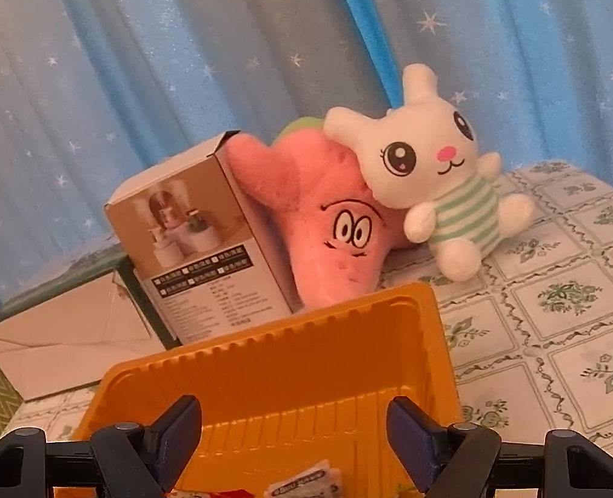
Prompt: Is the distance from the camera to the spot at pixel (x=92, y=259) greater than the distance to the spot at pixel (x=428, y=104)? True or false?
Response: True

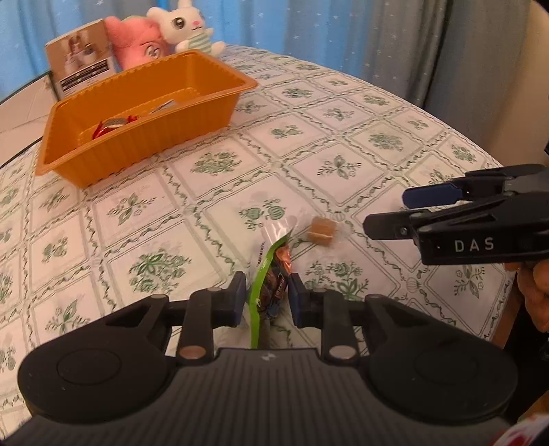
Prompt: Is the distance from the camera to the spot at pixel (x=415, y=329) greater than the distance to the spot at pixel (x=276, y=131)? True or false?
Response: False

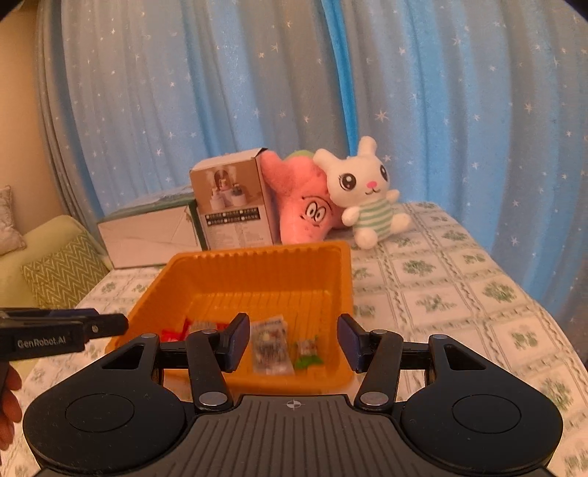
Prompt: Is the distance from the camera to the spot at pixel (x=328, y=19) greater than the distance to the spot at pixel (x=151, y=360)? True or false?
Response: True

